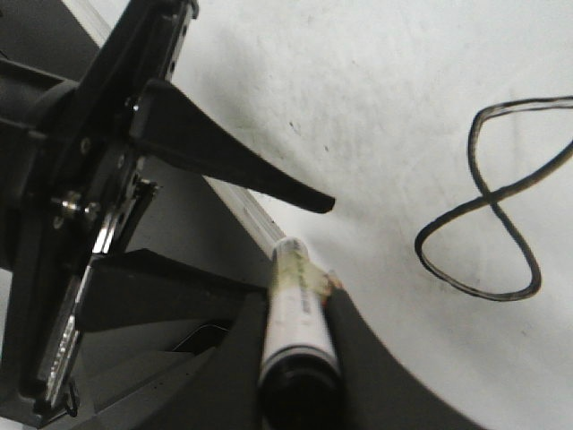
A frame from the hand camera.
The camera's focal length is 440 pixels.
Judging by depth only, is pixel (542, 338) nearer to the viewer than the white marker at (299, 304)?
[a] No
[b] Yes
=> [a]
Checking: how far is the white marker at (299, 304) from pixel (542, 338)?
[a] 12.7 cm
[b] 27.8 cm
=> [a]
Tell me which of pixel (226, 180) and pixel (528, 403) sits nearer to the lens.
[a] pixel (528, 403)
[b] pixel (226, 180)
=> [b]
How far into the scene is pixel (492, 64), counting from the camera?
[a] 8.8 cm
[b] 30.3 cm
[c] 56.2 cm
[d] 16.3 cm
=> [d]
